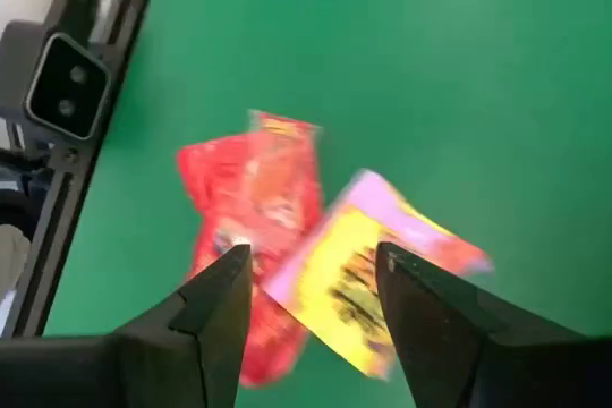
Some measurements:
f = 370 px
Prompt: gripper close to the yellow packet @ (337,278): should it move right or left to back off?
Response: left

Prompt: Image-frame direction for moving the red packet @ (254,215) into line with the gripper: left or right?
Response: right

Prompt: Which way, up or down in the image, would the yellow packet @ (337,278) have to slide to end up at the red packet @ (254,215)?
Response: up

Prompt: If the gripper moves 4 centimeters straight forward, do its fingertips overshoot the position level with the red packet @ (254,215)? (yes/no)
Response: no

